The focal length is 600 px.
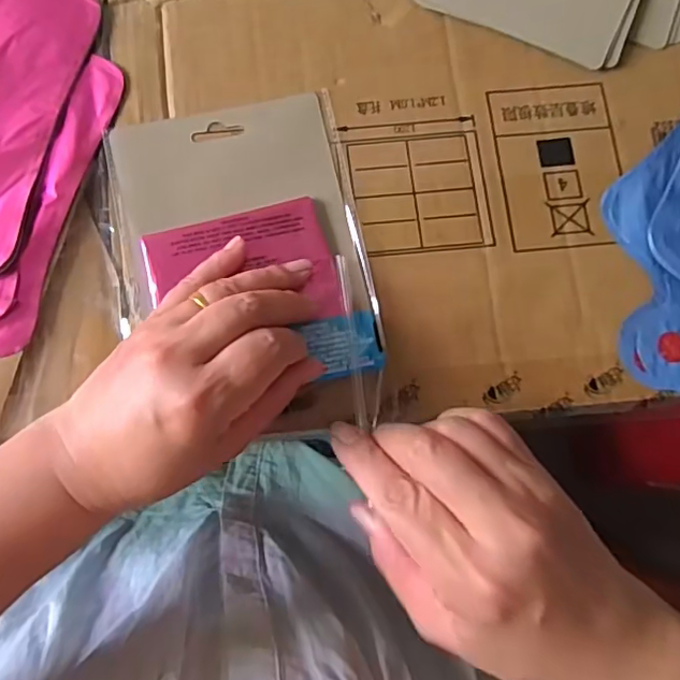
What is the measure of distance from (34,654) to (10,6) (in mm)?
350

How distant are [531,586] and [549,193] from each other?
7.74 inches

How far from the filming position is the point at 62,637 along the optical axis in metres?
0.329

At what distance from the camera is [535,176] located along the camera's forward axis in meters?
0.335

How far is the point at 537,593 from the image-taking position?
239 millimetres

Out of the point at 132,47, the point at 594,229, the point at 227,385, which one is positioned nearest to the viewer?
the point at 227,385

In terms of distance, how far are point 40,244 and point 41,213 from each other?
17mm

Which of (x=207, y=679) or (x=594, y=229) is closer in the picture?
(x=207, y=679)

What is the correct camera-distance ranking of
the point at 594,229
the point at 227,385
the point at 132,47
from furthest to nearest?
the point at 594,229 → the point at 132,47 → the point at 227,385

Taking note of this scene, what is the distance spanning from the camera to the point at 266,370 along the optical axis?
244 mm

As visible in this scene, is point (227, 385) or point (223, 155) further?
point (223, 155)

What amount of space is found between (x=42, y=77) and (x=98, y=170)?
61mm

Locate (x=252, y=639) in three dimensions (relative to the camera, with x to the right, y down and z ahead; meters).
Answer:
(-0.050, 0.154, 0.332)

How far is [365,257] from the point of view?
1.019 feet

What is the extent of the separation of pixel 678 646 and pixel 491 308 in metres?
0.152

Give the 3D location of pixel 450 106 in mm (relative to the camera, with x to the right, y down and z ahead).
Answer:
(57, -129, 330)

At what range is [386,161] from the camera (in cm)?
32.1

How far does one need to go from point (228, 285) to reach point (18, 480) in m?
0.120

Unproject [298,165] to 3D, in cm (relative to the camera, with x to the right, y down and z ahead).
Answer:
(-2.4, -9.4, 31.1)

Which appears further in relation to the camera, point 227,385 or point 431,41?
point 431,41

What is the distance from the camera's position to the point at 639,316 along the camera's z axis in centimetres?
33.6

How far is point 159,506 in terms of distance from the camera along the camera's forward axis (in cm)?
47.5

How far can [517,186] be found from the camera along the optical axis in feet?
1.090
